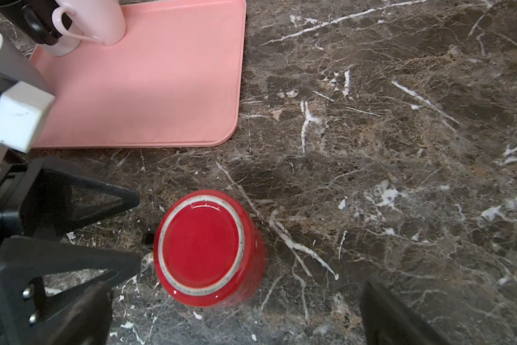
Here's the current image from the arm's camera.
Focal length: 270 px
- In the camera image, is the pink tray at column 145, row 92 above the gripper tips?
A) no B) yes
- B
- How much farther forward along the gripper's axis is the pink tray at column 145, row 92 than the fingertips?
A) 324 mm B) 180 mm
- A
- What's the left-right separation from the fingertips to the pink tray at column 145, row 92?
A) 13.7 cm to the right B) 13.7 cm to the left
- B
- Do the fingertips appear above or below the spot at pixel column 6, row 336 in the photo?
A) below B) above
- B
